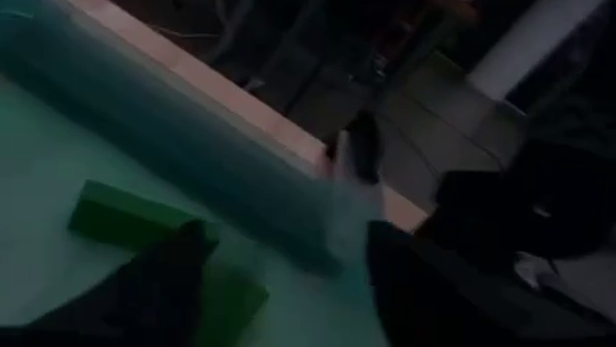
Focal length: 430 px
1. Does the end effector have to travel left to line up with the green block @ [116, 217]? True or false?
True
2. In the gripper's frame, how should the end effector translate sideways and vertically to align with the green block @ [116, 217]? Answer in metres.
Left by 0.074 m, then down by 0.039 m
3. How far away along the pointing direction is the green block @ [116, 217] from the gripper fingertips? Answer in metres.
0.091 m
